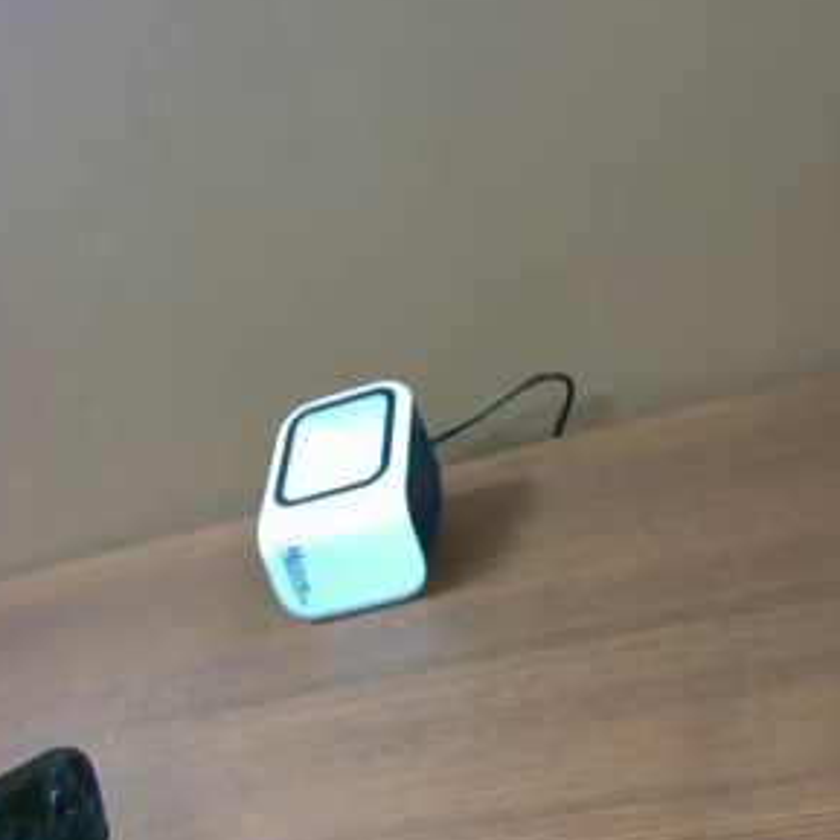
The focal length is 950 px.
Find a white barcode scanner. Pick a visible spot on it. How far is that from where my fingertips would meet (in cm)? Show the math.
Where the fingertips would meet: at (556, 796), depth ≈ 9.5 cm
White barcode scanner: at (356, 486), depth ≈ 51.2 cm
Forward = object depth − fingertip depth = 51.2 − 9.5 = 41.7 cm
Right of the fingertips ≈ -10.9 cm
Down from the fingertips ≈ -1.5 cm
Straight-line distance = √(forward² + right² + down²) = √(41.7² + (-10.9)² + (-1.5)²) = 43.1 cm
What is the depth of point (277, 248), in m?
0.62
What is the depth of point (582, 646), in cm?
43.1
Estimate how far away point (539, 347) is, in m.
0.64
